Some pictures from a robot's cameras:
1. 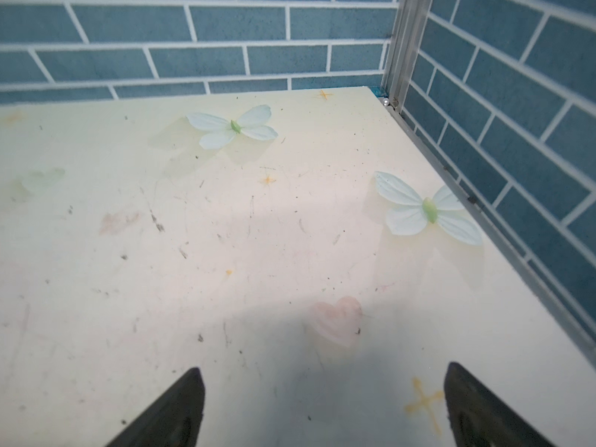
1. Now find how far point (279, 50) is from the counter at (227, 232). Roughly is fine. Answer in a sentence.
The Euclidean distance from the counter at (227, 232) to point (279, 50) measures 30 centimeters.
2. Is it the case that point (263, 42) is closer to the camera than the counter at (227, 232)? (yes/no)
No
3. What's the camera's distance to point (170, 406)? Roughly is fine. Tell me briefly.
The photo places point (170, 406) at a depth of 8 centimeters.
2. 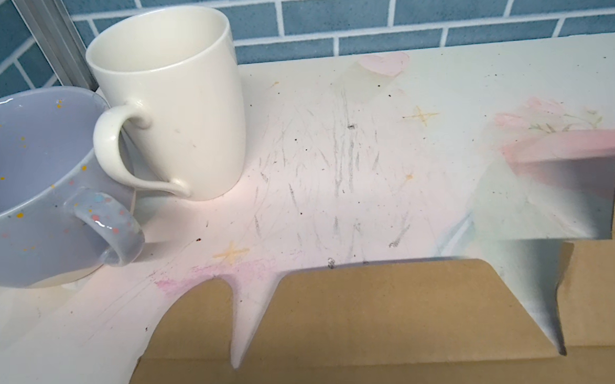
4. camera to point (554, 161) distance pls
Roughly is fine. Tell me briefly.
The z-distance from the camera to point (554, 161) is 26 centimeters.
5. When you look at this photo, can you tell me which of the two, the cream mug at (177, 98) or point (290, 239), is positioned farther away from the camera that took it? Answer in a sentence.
Measured from the camera, the farther of the cream mug at (177, 98) and point (290, 239) is point (290, 239).
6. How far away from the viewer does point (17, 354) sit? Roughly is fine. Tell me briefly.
The camera depth at point (17, 354) is 19 centimeters.
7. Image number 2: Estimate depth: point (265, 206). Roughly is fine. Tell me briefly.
The camera depth at point (265, 206) is 25 centimeters.
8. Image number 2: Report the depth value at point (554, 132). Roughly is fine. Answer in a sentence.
From where the picture was taken, point (554, 132) is about 29 centimeters away.
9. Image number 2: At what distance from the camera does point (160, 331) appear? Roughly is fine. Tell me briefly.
The z-distance from the camera to point (160, 331) is 19 centimeters.
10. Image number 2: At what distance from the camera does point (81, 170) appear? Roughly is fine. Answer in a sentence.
From where the picture was taken, point (81, 170) is about 17 centimeters away.
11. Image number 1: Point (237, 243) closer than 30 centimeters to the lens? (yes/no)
Yes
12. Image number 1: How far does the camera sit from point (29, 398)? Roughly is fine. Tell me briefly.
The distance between the lens and point (29, 398) is 15 centimeters.
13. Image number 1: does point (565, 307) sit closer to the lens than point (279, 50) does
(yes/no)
Yes
